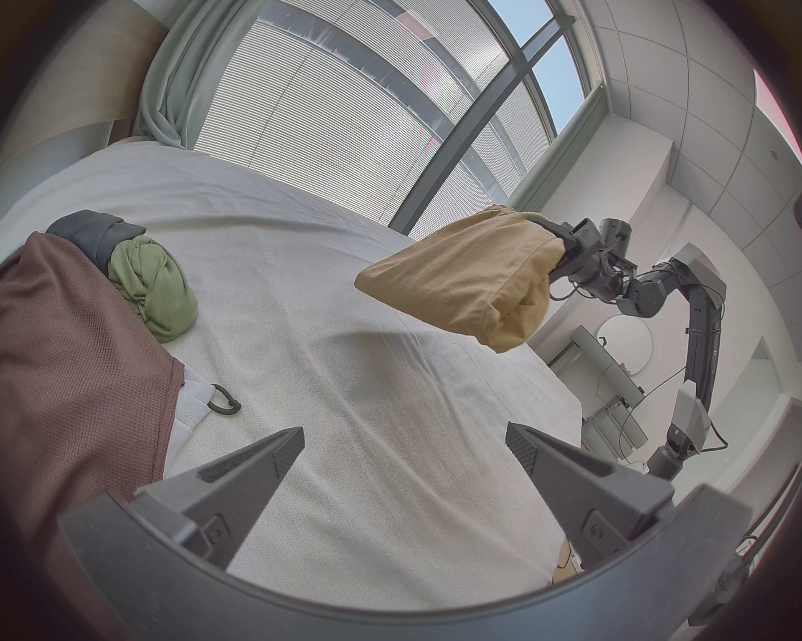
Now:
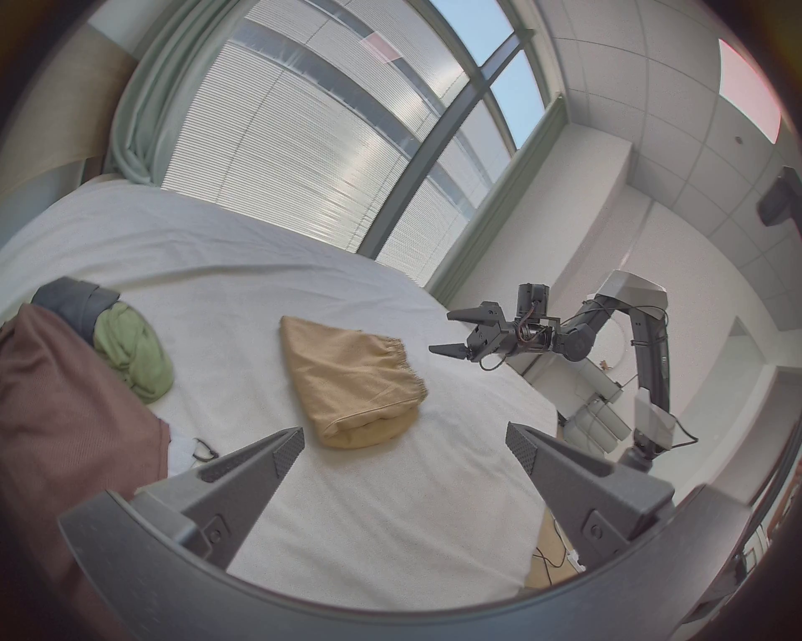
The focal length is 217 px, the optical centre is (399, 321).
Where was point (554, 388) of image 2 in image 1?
[576, 386]
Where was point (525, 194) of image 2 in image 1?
[564, 182]
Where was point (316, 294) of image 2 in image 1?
[352, 256]
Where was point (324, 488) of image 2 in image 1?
[359, 455]
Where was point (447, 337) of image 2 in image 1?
hidden
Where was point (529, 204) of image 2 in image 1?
[567, 192]
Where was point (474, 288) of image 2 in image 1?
hidden
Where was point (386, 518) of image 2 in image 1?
[426, 495]
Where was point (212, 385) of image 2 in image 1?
[239, 329]
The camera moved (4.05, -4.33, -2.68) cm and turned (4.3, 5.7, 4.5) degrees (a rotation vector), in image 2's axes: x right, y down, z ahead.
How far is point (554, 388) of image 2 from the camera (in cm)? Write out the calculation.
Same point in image 1: (576, 386)
Lens distortion: too large to triangulate
Depth by eye ≈ 217.5 cm
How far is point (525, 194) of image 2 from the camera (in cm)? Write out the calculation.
Same point in image 1: (564, 182)
Lens distortion: too large to triangulate
Depth by eye ≈ 190.3 cm
